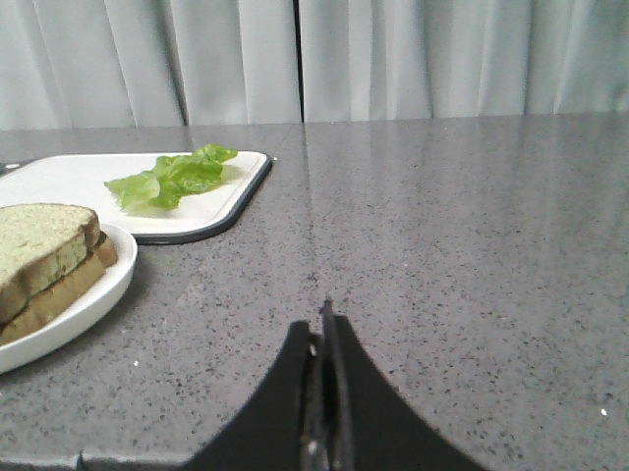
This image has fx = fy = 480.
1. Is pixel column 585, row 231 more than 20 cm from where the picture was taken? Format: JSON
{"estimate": true}
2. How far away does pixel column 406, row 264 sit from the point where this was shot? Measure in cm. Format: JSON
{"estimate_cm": 34.0}
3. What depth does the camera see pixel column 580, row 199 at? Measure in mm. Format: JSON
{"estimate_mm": 426}
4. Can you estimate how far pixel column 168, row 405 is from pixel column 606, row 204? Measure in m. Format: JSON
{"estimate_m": 0.381}
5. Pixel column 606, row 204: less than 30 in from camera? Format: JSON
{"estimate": true}
